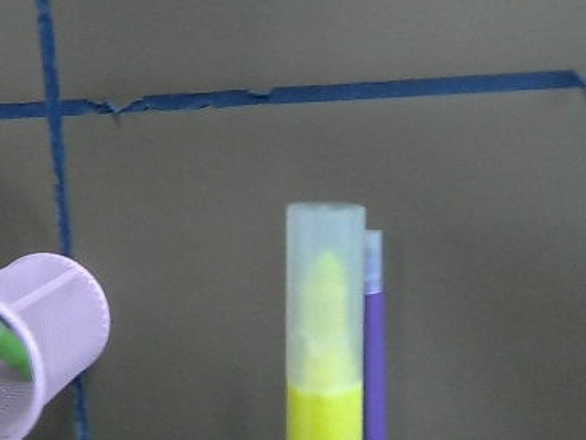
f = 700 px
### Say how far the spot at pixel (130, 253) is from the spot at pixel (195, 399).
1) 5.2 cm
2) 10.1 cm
2)

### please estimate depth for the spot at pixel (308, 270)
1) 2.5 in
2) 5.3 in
2)

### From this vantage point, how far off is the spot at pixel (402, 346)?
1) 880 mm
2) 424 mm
2)

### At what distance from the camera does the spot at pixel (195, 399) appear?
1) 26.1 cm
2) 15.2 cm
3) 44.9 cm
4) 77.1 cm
3)

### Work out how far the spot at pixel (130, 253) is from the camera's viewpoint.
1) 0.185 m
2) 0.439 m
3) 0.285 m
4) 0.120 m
2)

